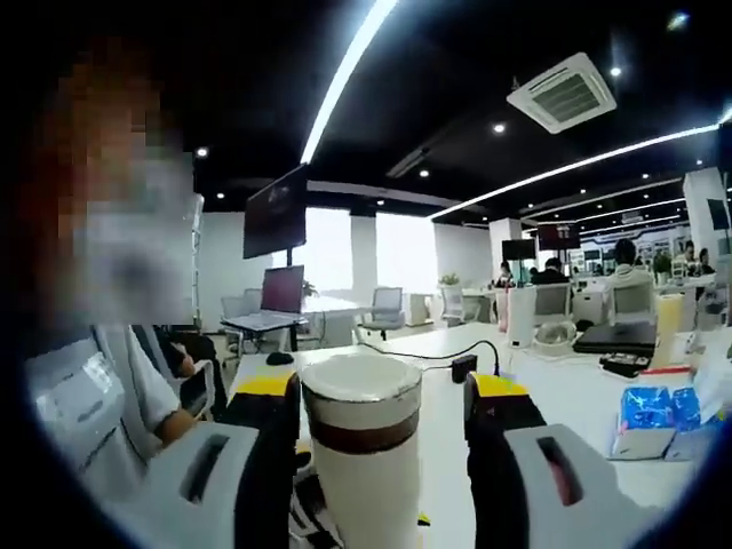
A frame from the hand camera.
Camera distance of pixel (187,304)?
1: 5.01 m
2: 2.38 m
3: 3.45 m
Answer: 2
Hey, which is nearer the camera, pixel (265,213) or pixel (485,103)?
1: pixel (485,103)
2: pixel (265,213)
Answer: 2
Is pixel (236,124) out past 5 m from the camera?
1: Yes
2: No
Answer: 2
What's the distance between pixel (285,116) and pixel (485,103)?
1: 1.41 m
2: 2.35 m
Answer: 2
What's the camera depth reading for pixel (285,116)?
1: 1.33 m
2: 3.95 m
3: 0.77 m
4: 2.29 m
Answer: 4
